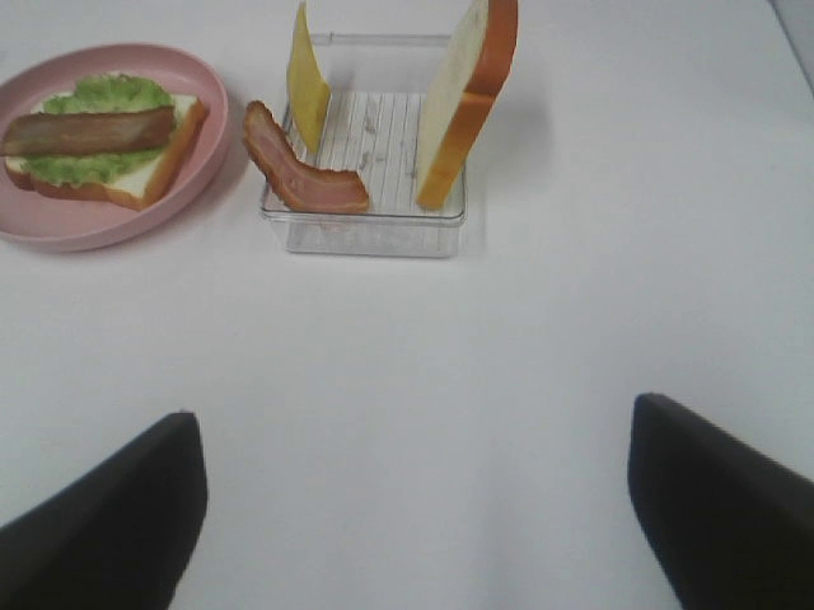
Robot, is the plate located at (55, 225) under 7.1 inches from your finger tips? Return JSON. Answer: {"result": false}
